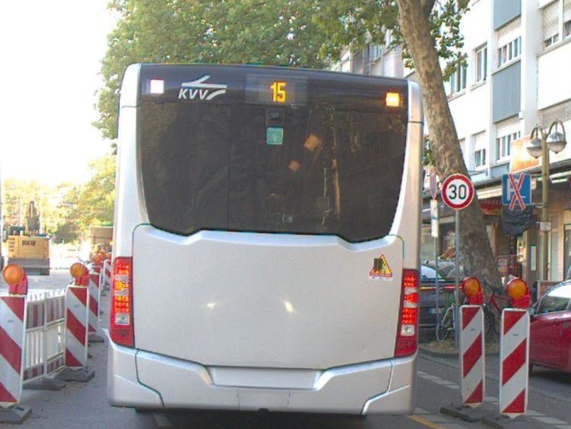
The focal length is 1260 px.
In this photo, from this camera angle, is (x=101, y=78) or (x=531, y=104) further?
(x=101, y=78)

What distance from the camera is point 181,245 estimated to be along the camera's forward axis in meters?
9.71

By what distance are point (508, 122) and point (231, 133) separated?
3001cm

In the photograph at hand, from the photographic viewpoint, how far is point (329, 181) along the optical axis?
9824 mm

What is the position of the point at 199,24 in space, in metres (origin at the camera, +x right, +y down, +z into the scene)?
(-3.90, -8.24, 57.96)

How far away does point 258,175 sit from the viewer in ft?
32.0

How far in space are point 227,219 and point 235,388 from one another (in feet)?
4.09

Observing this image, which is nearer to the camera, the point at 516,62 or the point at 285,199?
the point at 285,199

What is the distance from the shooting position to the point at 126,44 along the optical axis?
5744 cm

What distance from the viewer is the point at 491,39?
4010 centimetres

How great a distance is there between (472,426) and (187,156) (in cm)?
469

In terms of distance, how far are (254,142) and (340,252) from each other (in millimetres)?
1058

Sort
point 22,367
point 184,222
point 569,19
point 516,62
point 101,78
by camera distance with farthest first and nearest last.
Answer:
point 101,78 → point 516,62 → point 569,19 → point 22,367 → point 184,222

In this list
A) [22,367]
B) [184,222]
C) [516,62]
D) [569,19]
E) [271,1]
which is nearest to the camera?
[184,222]

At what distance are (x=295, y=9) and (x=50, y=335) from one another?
41140 millimetres

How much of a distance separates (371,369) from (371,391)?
0.17 m

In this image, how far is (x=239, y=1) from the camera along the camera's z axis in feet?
186

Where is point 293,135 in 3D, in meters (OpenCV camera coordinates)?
(0.06, -0.59, 9.81)

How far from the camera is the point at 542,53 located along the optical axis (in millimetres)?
35995

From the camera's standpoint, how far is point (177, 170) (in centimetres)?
975

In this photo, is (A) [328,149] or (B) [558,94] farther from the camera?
(B) [558,94]

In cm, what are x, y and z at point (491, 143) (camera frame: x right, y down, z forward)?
(658, -216, 3999)

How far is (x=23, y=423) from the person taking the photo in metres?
12.1
